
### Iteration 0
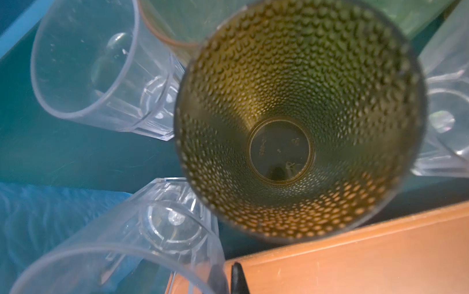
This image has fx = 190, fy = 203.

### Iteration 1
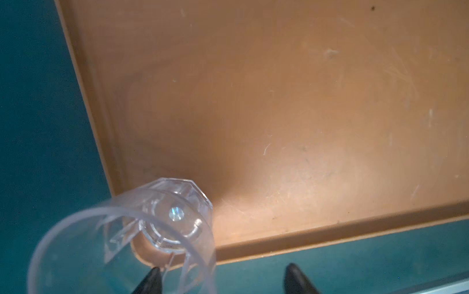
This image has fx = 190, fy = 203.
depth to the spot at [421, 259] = 173 millimeters
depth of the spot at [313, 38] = 153 millimeters
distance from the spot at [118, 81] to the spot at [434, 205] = 272 millimeters

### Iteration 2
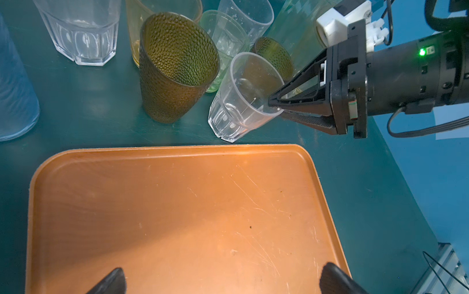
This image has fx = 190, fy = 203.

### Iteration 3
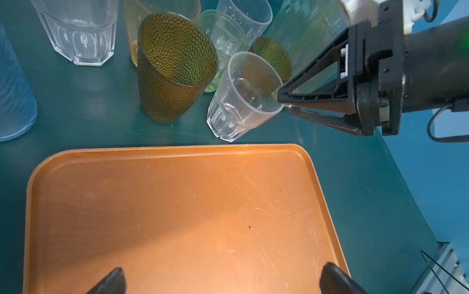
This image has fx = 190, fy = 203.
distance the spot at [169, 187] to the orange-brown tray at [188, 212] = 35 millimeters
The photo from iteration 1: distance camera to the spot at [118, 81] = 150 millimeters

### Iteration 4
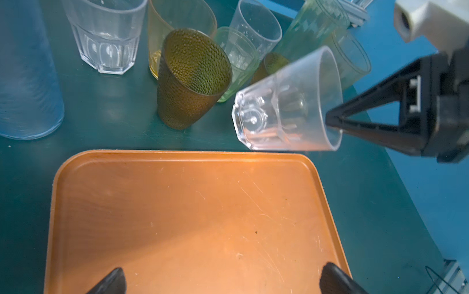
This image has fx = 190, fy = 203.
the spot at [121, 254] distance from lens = 178 millimeters
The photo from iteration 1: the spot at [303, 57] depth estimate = 154 millimeters
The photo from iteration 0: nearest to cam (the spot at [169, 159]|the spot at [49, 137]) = the spot at [169, 159]
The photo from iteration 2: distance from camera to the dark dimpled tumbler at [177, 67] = 243 millimeters
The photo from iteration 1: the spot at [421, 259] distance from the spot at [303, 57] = 190 millimeters
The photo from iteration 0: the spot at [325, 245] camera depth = 138 millimeters
